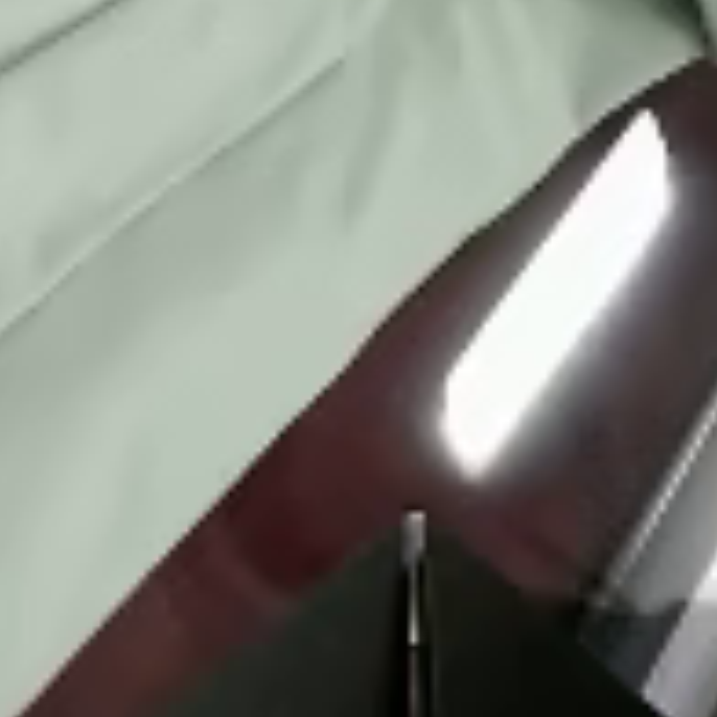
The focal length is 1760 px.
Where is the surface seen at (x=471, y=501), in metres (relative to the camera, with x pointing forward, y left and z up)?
(0.552, -0.036, -0.045)

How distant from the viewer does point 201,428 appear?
42.4 cm

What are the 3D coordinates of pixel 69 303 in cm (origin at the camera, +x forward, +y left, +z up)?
(39.2, 6.4, 1.2)

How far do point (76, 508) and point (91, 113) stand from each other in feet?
0.288

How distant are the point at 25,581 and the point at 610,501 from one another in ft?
0.950

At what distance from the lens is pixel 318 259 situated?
453 mm

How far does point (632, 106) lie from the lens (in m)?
0.620

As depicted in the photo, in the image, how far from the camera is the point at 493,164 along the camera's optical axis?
1.685ft

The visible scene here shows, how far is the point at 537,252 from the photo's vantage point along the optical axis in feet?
1.882

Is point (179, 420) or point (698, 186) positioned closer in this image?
point (179, 420)

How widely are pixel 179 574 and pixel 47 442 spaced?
2.65 inches

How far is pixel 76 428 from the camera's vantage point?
39.3 centimetres

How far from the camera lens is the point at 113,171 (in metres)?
0.394

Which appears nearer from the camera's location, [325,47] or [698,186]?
[325,47]

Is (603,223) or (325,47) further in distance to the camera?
(603,223)

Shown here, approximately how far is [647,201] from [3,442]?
320 millimetres

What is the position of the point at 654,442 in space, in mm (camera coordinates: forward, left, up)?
(647, -109, -31)

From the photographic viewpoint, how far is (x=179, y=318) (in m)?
0.415

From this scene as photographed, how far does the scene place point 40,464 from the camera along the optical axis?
38.5 centimetres

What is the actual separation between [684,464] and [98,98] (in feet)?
1.122

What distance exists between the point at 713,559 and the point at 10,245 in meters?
0.358
